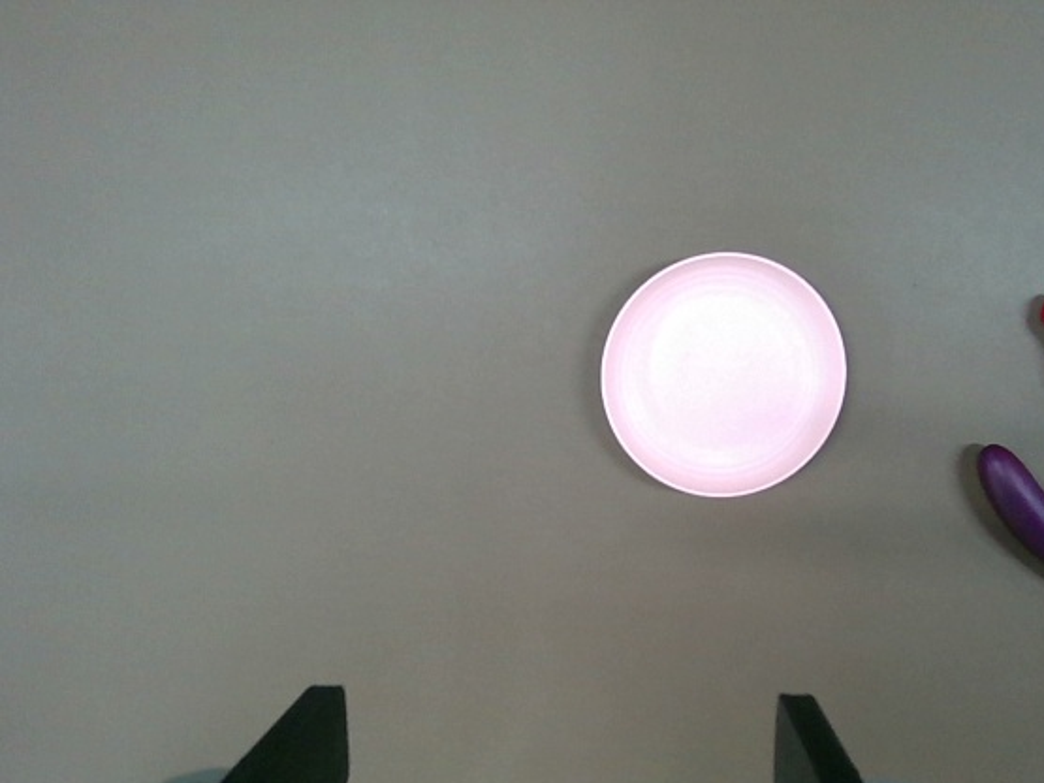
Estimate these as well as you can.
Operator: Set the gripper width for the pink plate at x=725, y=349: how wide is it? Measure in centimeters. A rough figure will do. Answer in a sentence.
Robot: The real-world width of the pink plate at x=725, y=349 is close to 20cm.
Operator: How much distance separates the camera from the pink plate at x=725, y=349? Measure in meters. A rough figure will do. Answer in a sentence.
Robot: Relative to the camera, the pink plate at x=725, y=349 sits at a depth of 0.61m.
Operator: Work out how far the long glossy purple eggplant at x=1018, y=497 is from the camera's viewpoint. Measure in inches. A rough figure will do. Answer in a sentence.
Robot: The camera sees the long glossy purple eggplant at x=1018, y=497 at a depth of 23in.
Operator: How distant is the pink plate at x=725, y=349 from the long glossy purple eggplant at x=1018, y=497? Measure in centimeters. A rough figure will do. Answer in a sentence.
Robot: Between the long glossy purple eggplant at x=1018, y=497 and the pink plate at x=725, y=349, the distance is 27cm.
